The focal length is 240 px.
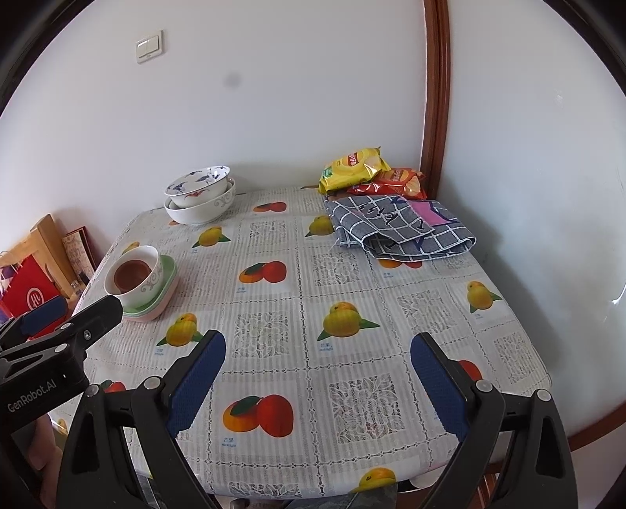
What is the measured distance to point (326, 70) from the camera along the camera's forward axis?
518 millimetres

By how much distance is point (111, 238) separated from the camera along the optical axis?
0.690 metres

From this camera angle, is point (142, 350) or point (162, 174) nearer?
point (142, 350)

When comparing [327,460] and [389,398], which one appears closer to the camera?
[327,460]

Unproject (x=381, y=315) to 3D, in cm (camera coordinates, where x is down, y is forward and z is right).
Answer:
(8.8, 33.4, 10.0)

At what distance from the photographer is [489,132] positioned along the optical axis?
1.367ft

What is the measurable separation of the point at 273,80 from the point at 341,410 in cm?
71.7

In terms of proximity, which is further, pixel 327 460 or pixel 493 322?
pixel 493 322

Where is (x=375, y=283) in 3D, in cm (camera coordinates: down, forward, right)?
(4.7, 38.2, 10.2)

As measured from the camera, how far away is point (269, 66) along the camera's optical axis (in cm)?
49.3

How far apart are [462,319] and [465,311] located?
20 mm

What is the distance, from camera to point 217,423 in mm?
215

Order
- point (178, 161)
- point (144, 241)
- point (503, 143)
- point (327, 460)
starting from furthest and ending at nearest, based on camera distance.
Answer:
point (178, 161) → point (144, 241) → point (503, 143) → point (327, 460)

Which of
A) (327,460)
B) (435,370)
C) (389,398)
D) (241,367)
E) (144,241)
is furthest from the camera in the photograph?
(144,241)

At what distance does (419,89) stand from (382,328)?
0.690 meters

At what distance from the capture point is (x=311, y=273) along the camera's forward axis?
1.342 feet

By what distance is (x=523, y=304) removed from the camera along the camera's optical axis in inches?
15.20

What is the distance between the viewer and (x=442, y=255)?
409mm

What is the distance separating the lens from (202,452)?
0.183m

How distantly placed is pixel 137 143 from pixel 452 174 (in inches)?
37.75

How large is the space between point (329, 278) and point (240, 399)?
9.18 inches

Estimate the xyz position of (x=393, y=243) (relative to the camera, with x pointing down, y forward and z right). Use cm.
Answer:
(-2.2, 42.9, 14.8)

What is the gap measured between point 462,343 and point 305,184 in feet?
1.947
